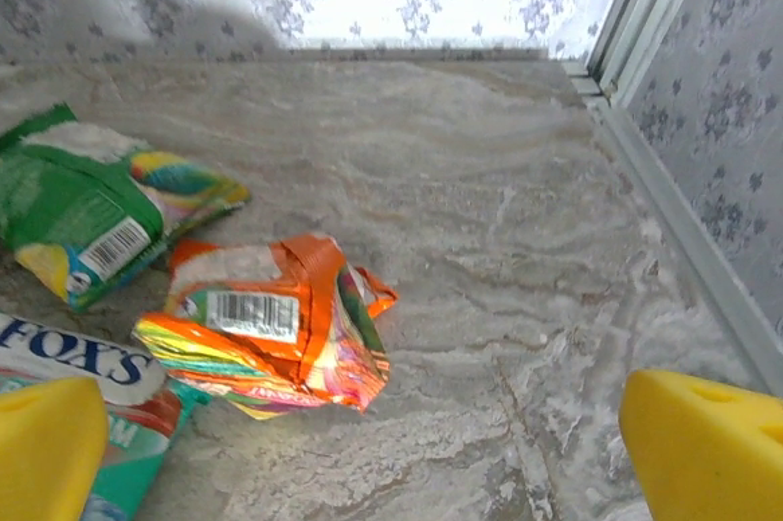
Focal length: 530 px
The crumpled orange packet at pixel column 270, row 328 lands on which side, right or left, if the image is flipped side-to-side?
Answer:
right
If sunlight bounced off a mirror at the crumpled orange packet at pixel column 270, row 328 and landed on the green packet at pixel column 75, row 200, which way in the frame would the reflected light travel, right or left?
Answer:
left
If the robot must leave behind whichever item appears nearer the top of the photo, which of the green packet at pixel column 75, row 200 or the crumpled orange packet at pixel column 270, row 328 does it take?
Answer:
the crumpled orange packet
